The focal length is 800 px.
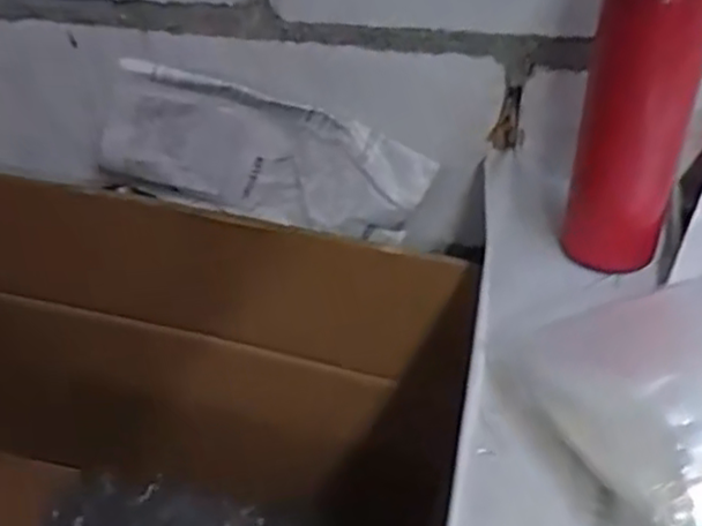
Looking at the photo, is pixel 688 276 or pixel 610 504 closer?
pixel 610 504

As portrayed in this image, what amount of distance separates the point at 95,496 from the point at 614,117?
69.9 cm

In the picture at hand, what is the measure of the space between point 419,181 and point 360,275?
0.108 meters

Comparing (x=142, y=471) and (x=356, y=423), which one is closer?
(x=356, y=423)

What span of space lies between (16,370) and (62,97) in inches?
12.83

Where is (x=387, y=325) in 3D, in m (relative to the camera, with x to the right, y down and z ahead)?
(0.030, 0.053, 0.676)

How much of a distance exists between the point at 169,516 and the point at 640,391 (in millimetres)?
631

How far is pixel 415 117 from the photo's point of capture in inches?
26.14

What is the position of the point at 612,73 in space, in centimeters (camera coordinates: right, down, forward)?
(15.8, -11.5, 49.4)

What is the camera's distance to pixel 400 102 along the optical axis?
2.149 feet

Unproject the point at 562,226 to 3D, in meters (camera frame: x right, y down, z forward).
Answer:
(0.152, -0.026, 0.583)

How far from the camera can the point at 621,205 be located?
54.9cm

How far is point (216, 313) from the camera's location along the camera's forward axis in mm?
731

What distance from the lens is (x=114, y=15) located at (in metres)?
0.663

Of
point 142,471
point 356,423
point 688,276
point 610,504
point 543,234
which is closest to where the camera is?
point 610,504

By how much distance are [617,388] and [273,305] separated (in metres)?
0.340

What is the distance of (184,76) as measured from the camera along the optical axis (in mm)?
619

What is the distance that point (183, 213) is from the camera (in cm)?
64.0

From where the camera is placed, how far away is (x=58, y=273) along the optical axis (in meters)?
0.744

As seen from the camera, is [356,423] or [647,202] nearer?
[647,202]

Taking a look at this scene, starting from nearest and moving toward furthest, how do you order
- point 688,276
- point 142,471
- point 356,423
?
point 688,276 → point 356,423 → point 142,471

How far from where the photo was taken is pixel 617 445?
0.413m

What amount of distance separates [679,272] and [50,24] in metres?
0.521
